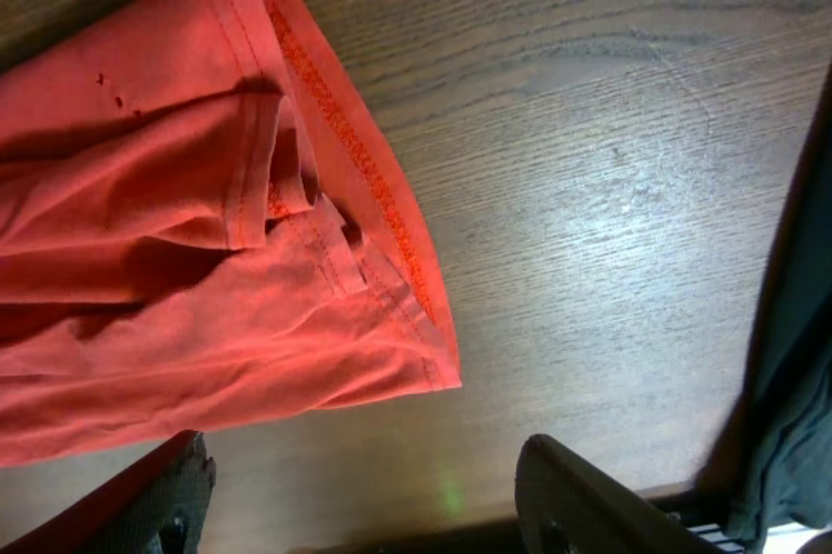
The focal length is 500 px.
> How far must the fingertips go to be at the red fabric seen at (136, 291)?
Approx. 14.8 centimetres
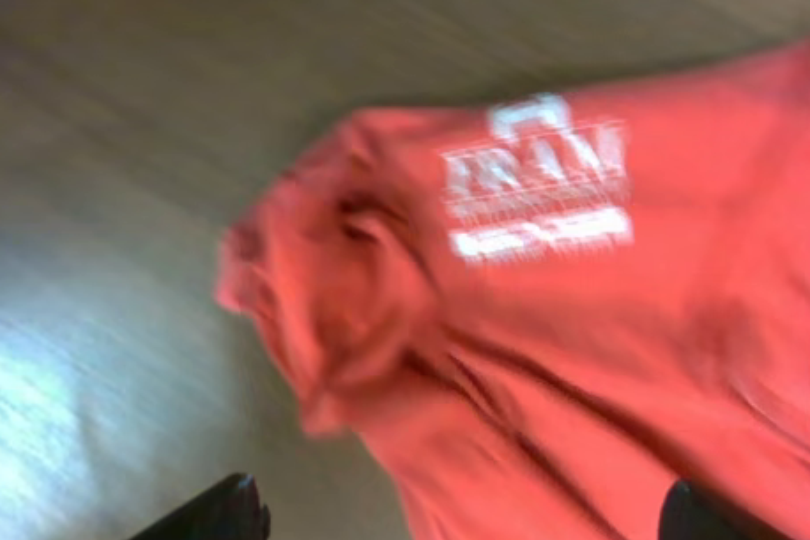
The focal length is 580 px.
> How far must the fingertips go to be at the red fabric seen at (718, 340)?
Approx. 29.1 centimetres
